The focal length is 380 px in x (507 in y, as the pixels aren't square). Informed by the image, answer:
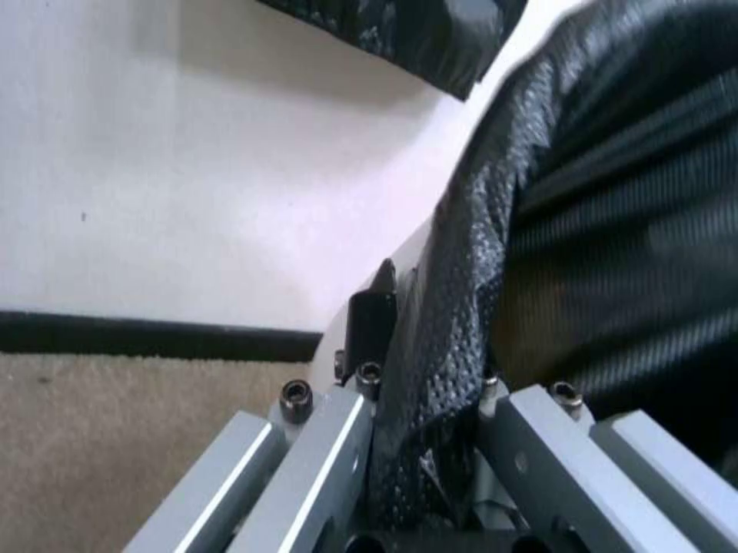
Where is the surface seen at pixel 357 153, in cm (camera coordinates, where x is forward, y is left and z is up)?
(46.9, 1.5, 11.3)

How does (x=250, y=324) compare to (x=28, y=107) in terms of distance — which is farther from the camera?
(x=250, y=324)

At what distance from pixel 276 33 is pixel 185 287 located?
0.896 ft

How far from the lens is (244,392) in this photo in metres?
0.567

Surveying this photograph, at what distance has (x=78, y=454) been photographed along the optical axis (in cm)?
42.4

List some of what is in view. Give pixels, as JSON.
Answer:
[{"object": "bag film", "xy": [616, 192]}]

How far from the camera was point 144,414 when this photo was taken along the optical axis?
48.2 cm

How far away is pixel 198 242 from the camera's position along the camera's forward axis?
0.462 meters

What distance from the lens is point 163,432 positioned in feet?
1.575

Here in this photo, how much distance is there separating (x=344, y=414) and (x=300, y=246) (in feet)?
1.458

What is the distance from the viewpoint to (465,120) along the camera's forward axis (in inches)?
19.65

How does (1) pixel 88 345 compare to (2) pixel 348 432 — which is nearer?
(2) pixel 348 432

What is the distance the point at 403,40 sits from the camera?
335mm

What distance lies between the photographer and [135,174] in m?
0.391

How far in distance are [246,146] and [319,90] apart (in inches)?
3.66

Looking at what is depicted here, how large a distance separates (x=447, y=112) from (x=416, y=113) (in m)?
0.045

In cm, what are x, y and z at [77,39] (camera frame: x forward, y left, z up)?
(31.4, 24.6, 14.8)

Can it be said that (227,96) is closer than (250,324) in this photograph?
Yes
